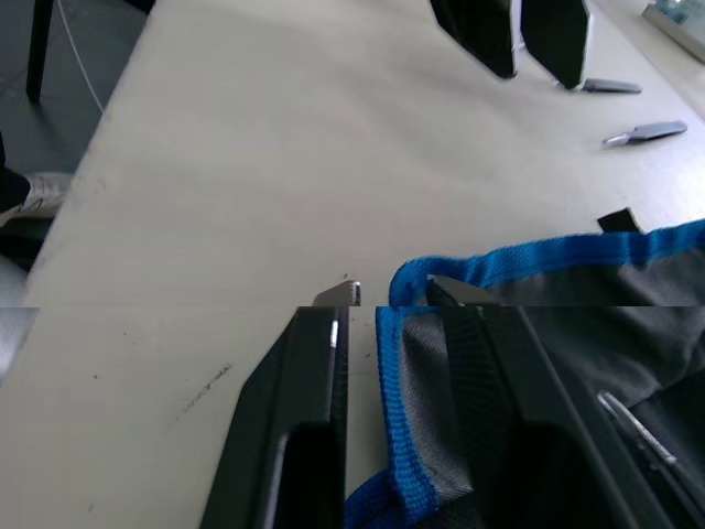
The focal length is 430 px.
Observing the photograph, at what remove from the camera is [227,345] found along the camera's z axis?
109 mm

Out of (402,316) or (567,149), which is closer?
(402,316)

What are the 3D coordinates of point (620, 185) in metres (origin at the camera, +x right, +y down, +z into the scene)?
(0.140, -0.040, 0.223)

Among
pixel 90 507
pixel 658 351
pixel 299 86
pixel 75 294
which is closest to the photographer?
pixel 90 507

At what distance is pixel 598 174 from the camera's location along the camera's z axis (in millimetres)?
223

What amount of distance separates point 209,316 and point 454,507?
7.3 centimetres

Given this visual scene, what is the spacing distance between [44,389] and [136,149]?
0.08m

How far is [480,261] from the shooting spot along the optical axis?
146 millimetres

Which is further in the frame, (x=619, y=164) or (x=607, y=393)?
(x=619, y=164)

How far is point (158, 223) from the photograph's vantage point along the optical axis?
12.5 cm

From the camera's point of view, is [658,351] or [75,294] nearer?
[75,294]

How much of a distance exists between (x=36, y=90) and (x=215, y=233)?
1.22m

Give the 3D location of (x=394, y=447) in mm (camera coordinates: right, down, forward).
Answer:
(9, 41, 96)

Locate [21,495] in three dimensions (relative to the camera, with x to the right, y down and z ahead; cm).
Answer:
(-6.1, 4.3, 7.9)

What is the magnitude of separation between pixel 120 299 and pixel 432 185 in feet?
0.39

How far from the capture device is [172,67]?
0.560ft

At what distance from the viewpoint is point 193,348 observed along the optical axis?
0.350 feet

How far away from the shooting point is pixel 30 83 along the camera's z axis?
3.353 ft

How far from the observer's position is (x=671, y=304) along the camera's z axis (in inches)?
6.26

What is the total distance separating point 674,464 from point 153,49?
0.23 metres

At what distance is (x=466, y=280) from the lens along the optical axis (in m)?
0.14

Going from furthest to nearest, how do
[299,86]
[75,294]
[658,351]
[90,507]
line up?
1. [299,86]
2. [658,351]
3. [75,294]
4. [90,507]
